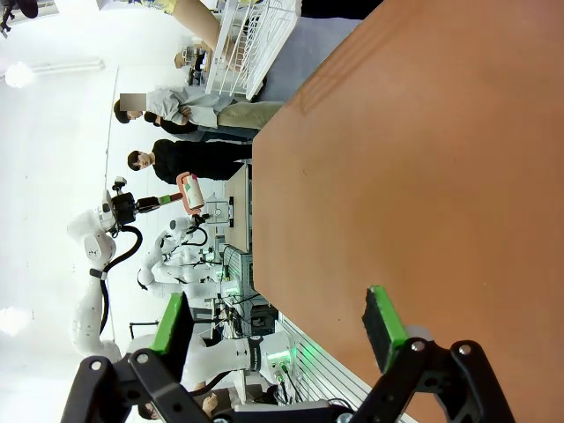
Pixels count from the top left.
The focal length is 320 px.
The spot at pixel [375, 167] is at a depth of 460 mm.
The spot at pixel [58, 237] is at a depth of 3627 mm.
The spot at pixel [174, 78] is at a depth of 4212 mm.
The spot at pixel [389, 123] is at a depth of 425 mm.
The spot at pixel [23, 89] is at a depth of 3438 mm.
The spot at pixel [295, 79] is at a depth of 2954 mm.
